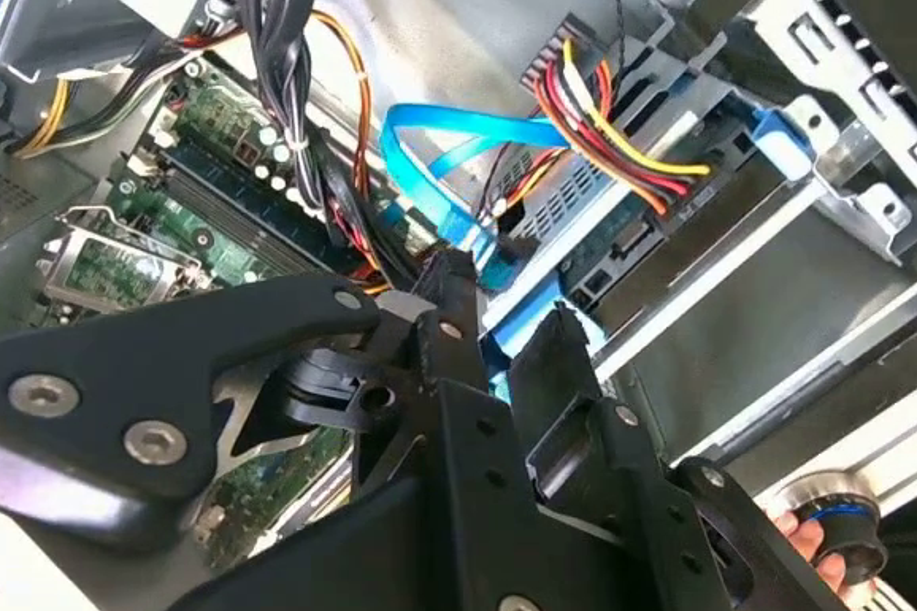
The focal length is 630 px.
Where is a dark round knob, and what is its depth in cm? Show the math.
Position in the image: (849, 518)
Opposite edges: (830, 495), (863, 581)
Apparent size = √((863 - 830)² + (581 - 495)²) = 92 px
Real size ≈ 5.9 cm
Depth = focal length · real size / apparent size = 630 · 5.9 / 92 = 40.4 cm
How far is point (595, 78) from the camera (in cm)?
20.9
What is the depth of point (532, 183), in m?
0.26
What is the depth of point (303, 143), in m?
0.24
